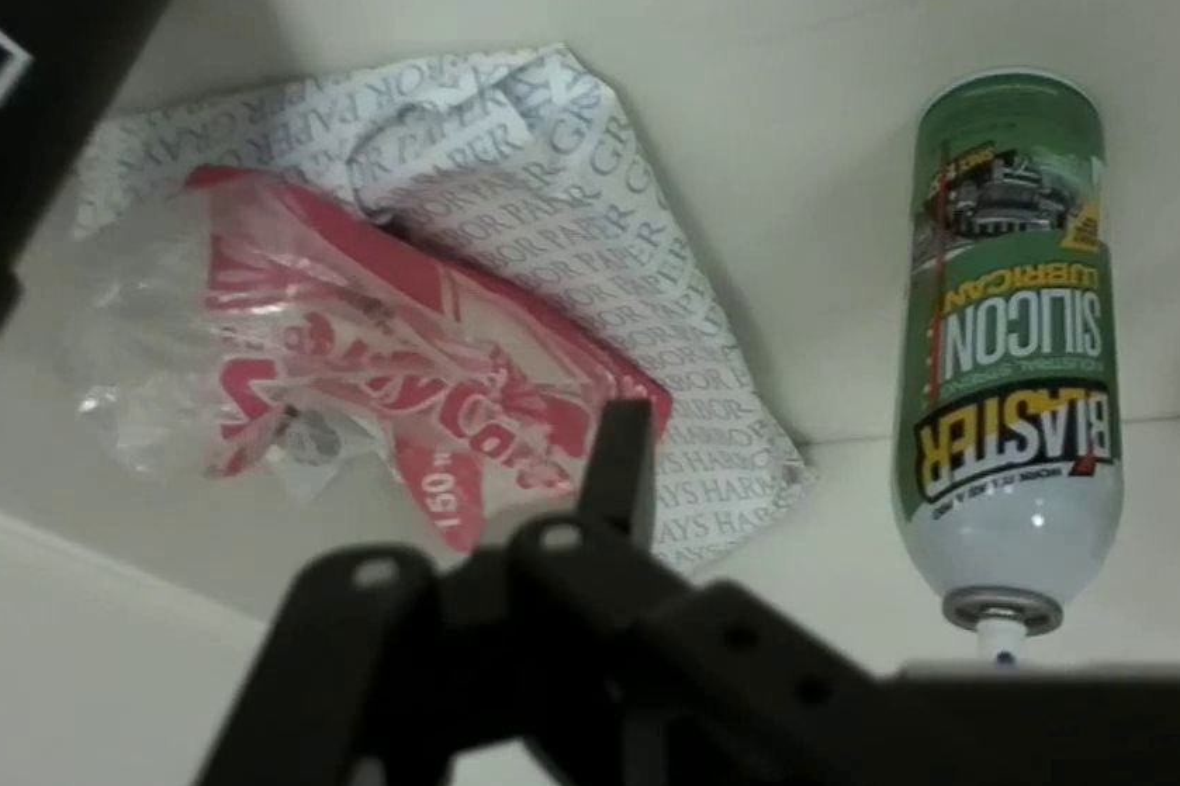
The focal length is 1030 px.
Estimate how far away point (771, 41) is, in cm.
35.2
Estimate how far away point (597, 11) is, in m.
0.35
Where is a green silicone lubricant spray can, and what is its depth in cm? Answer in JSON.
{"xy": [1011, 416], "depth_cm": 27.9}
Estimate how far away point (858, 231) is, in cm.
43.5
